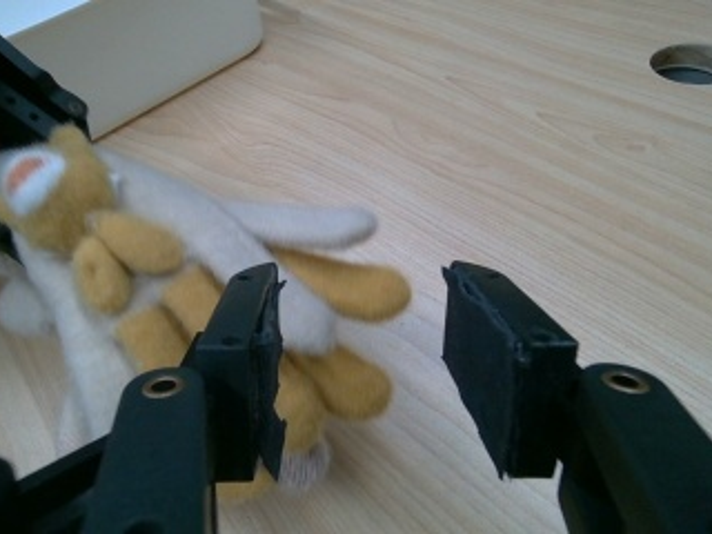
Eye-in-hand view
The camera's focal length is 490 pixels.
Q1. Guess how far the spot at (699,363) is from the lens. No need to be exact.
A1. 0.21 m

Q2. Determine whether the spot at (301,332) is located at a distance greater than 0.1 m from the camera. Return a boolean.
A2. true

Q3. How far is the spot at (699,328) from where the picture was taken? No need to be exact.
A3. 0.22 m

Q4. What depth does the camera see the spot at (443,94) at? No need to be exact.
A4. 0.35 m

